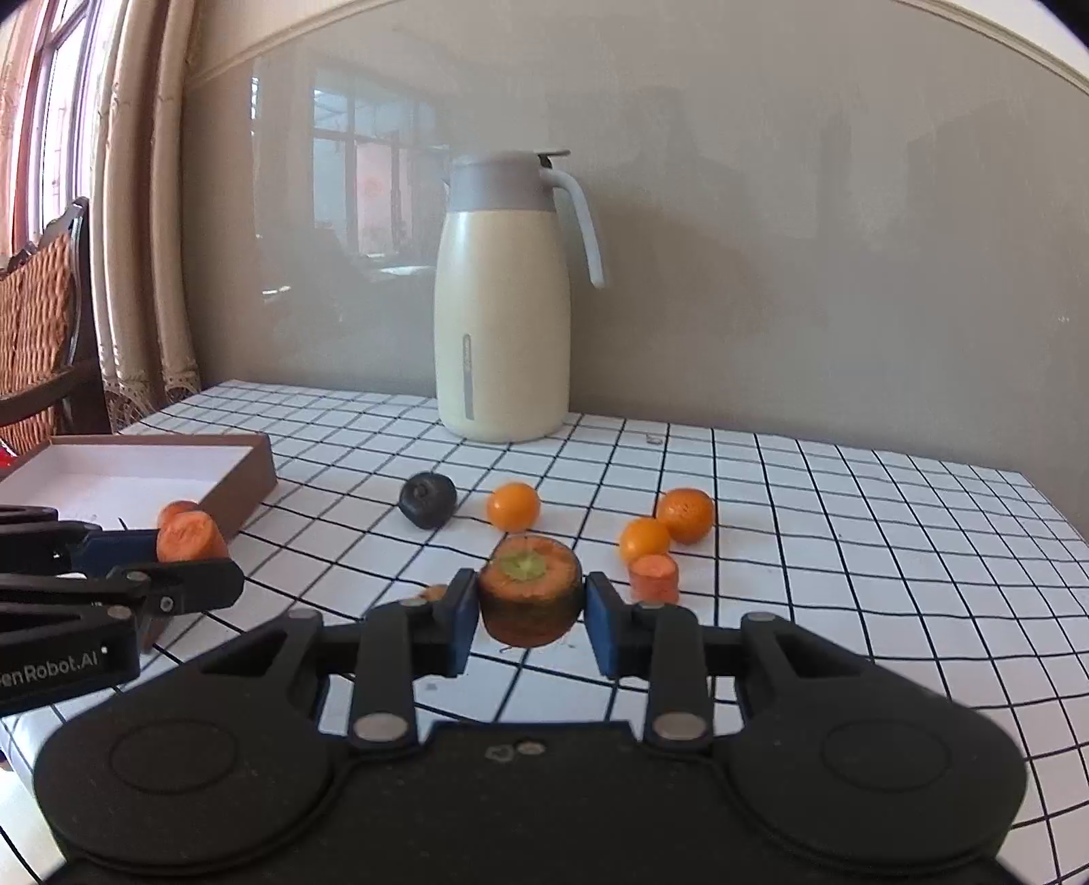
Work out the camera-relative left/right, up/down and forward/back move that takes the orange near <686, 511> to the spot where the carrot slice near <655, 576> is. Measure in centimeters. Use signs: + is right and down and forward.
-3.3, +2.9, -5.4
The dark round fruit near <429, 495> is where the orange near <686, 511> has to end up. Which way does it move, left or right?
left
Moving the cream thermos jug toward the orange near <686, 511>: is that a move to the left or to the right in this view?
right
